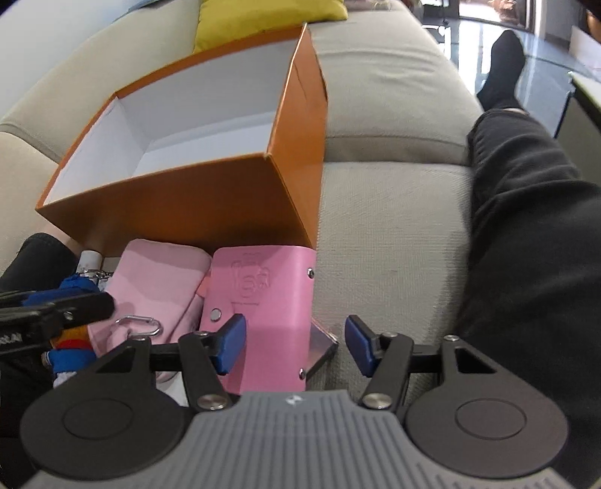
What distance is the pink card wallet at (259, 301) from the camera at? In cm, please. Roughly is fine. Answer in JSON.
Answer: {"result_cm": 17}
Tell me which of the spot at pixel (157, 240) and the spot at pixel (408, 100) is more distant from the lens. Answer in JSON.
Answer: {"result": "spot at pixel (408, 100)"}
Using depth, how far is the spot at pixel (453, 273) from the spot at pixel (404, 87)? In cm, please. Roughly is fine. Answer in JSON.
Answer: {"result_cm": 27}
